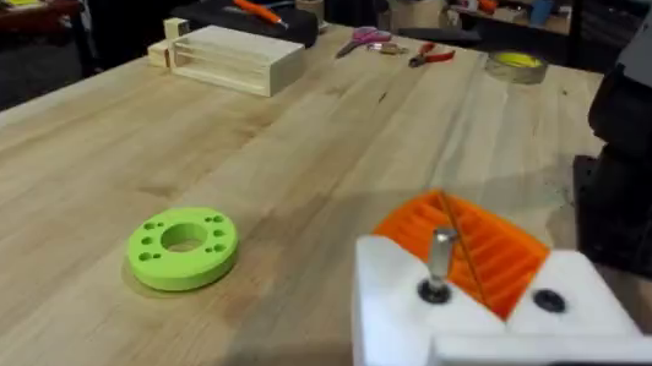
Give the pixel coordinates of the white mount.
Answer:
[395,310]

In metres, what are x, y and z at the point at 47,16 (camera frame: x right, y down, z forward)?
(-0.825, -0.494, 1.332)

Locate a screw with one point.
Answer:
[438, 257]

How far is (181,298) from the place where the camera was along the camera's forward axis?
1.158ft

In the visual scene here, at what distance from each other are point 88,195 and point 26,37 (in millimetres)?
3637

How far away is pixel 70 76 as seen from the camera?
2785 mm

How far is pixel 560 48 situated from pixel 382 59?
1641mm

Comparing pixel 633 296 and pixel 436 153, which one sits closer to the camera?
pixel 633 296

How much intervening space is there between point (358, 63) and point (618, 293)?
575 millimetres

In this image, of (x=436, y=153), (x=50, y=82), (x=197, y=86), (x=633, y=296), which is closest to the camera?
(x=633, y=296)

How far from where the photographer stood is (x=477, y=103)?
27.45 inches

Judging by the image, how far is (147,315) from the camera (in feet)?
1.110

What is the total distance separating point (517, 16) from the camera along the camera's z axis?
215.1 cm

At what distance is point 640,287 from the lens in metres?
0.387

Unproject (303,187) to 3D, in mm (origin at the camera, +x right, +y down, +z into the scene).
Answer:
(-24, 5, 483)

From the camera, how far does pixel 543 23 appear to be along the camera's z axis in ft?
6.894

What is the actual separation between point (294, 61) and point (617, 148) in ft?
1.536

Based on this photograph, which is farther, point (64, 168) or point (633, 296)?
point (64, 168)

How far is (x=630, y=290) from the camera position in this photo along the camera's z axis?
0.382 meters
